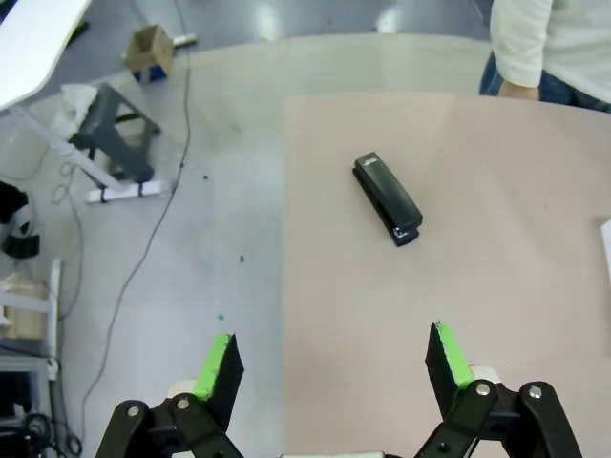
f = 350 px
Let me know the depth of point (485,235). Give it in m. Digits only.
0.4
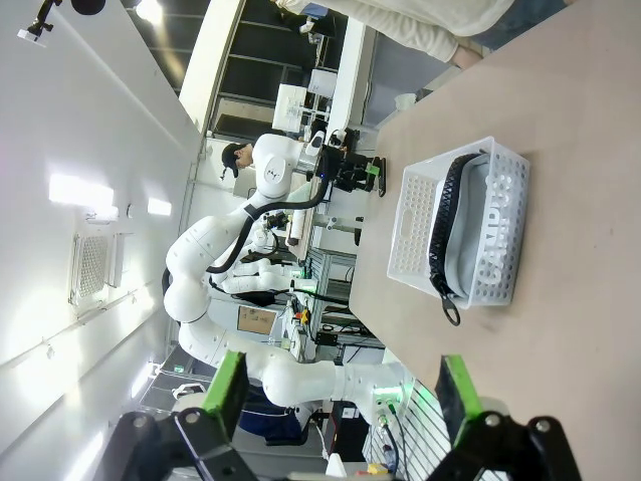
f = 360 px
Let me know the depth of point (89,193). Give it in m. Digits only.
2.3
